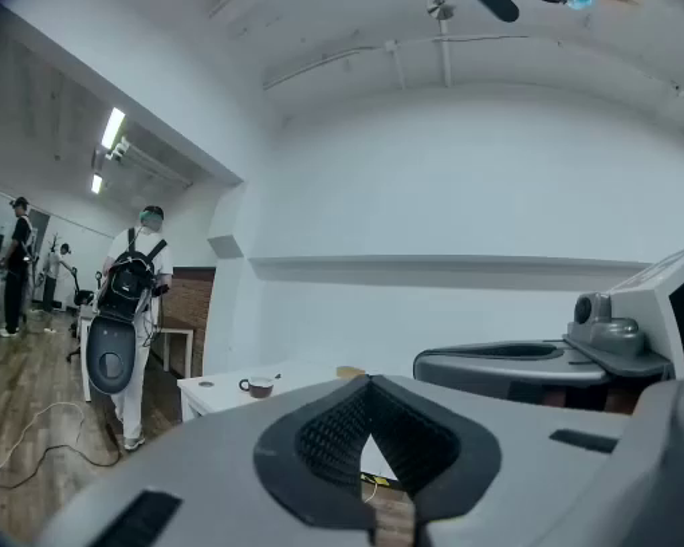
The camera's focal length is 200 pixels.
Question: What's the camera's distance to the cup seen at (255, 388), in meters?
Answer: 0.726 meters.

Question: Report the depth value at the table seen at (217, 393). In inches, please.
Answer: 27.9 inches.

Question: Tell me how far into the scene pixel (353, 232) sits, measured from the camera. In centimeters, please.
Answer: 126.8 centimeters.

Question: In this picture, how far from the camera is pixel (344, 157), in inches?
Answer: 58.2 inches.

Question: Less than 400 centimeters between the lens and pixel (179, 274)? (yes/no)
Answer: Yes.

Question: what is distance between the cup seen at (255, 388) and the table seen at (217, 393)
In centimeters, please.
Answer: 17.3 centimeters.

